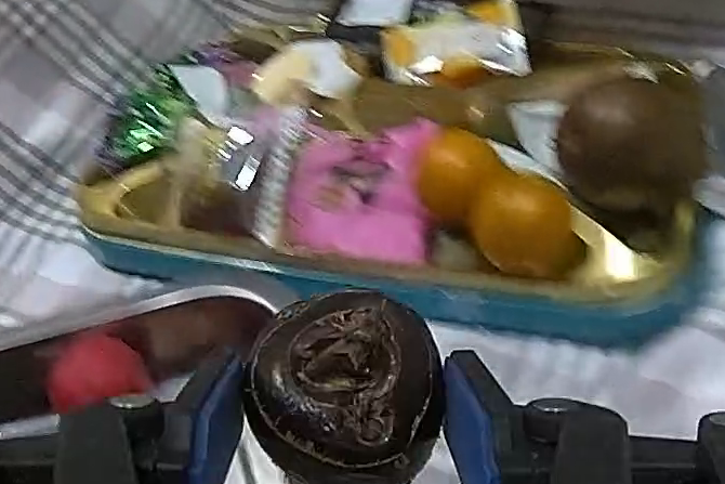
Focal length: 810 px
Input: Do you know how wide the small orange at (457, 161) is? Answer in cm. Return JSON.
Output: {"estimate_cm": 3.5}
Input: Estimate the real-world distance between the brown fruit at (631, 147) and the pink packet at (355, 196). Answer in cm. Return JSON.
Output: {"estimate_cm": 11.9}
